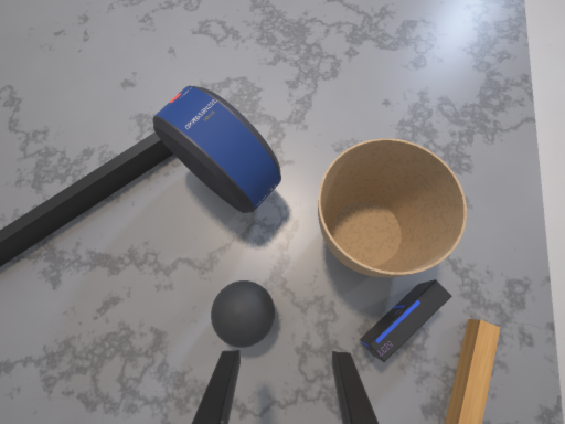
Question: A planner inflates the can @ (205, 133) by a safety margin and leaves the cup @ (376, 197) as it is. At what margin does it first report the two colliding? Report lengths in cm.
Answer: ~2.8 cm

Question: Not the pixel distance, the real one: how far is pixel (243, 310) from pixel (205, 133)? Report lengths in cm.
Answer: ~10.0 cm

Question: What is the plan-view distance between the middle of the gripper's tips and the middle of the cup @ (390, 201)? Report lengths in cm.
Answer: ~9.1 cm

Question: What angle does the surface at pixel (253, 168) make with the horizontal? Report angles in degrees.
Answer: ~57 degrees

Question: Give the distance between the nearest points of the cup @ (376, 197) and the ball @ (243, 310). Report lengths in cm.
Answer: ~4.7 cm

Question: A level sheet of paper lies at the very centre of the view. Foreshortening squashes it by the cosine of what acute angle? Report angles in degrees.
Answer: ~19 degrees

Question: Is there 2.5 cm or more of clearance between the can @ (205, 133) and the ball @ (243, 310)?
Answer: yes

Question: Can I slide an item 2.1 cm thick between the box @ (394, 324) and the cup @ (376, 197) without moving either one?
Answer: no

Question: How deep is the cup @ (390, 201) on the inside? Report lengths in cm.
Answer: ~6.5 cm

